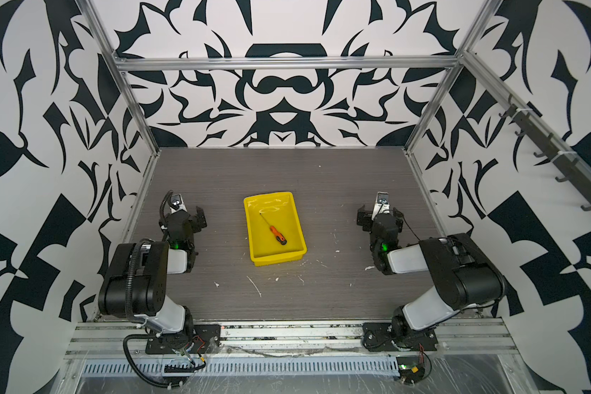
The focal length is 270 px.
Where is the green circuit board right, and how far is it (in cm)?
(411, 371), 71.2 cm
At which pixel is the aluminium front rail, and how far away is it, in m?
(490, 337), 0.766 m
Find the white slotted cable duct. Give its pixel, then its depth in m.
(363, 366), 0.716 m
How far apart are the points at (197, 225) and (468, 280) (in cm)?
71.4
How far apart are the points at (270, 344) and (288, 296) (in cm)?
14.1
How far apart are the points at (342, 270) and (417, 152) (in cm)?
72.4
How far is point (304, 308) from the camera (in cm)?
81.3
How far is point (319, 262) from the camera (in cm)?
90.4
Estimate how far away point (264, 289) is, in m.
0.841
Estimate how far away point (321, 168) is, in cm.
117.8
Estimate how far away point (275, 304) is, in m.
0.817
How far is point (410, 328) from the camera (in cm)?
64.1
